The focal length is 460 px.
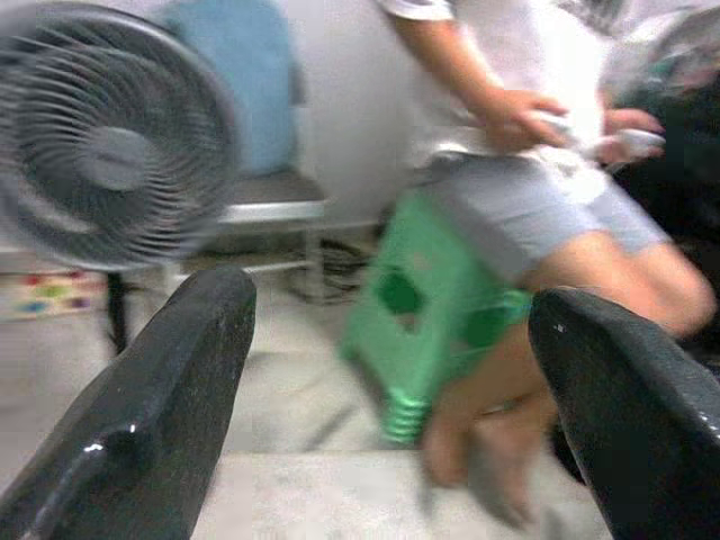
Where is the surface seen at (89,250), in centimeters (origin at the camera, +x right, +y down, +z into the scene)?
(-31.0, -2.2, 51.9)

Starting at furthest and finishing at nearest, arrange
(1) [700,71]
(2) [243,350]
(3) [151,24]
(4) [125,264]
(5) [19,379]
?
(1) [700,71] → (5) [19,379] → (4) [125,264] → (3) [151,24] → (2) [243,350]

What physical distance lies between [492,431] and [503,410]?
0.196 ft

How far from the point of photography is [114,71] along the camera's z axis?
0.469 metres

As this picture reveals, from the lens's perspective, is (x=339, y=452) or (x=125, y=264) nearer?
(x=125, y=264)

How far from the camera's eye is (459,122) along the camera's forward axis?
0.778 metres

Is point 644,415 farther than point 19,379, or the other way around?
point 19,379

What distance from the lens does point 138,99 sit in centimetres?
48.9

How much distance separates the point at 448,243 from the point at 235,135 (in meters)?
0.471

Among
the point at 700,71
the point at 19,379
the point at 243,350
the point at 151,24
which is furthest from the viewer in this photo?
the point at 700,71

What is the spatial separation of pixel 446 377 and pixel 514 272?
37.2 cm

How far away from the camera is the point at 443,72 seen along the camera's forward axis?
74.7 cm

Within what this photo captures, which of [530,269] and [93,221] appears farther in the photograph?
[530,269]

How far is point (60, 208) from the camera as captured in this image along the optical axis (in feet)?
1.632

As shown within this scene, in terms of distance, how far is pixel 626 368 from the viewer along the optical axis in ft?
0.227

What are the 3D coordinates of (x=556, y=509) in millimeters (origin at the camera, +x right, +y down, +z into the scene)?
(427, 528, 1004)

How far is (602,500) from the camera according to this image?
0.248ft

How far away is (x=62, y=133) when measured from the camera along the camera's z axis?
467 mm

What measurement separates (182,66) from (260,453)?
772 millimetres

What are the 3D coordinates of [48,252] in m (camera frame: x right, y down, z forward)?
(-0.340, -0.018, 0.496)

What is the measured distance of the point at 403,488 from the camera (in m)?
0.980

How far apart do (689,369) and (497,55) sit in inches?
31.13

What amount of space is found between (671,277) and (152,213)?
2.720 ft
